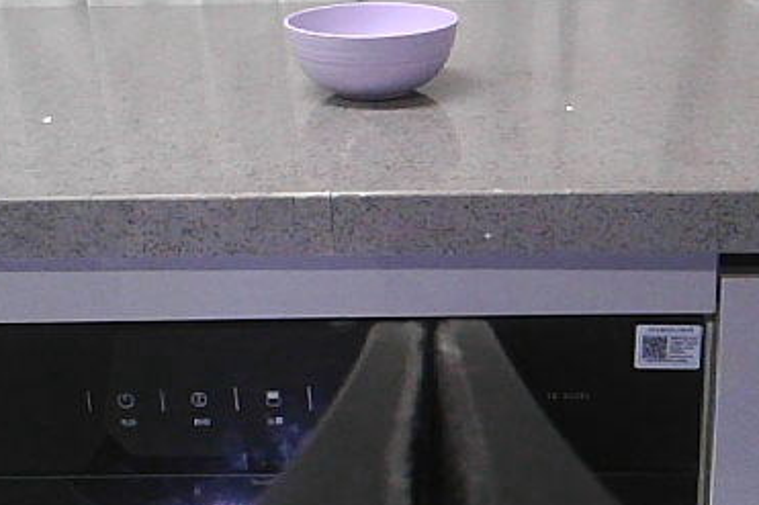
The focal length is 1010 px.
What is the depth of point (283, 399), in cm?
64.7
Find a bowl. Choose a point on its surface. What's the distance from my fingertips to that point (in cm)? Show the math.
Where the fingertips would meet: pixel (431, 402), depth ≈ 12.0 cm
Bowl: pixel (373, 52), depth ≈ 72.0 cm
Forward = object depth - fingertip depth = 72.0 - 12.0 = 60.0 cm
Right of the fingertips ≈ -4.1 cm
Down from the fingertips ≈ -9.9 cm
Total distance = √(forward² + right² + down²) = √(60.0² + (-4.1)² + (-9.9)²) = 60.9 cm
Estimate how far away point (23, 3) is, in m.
1.222
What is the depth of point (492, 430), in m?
0.091
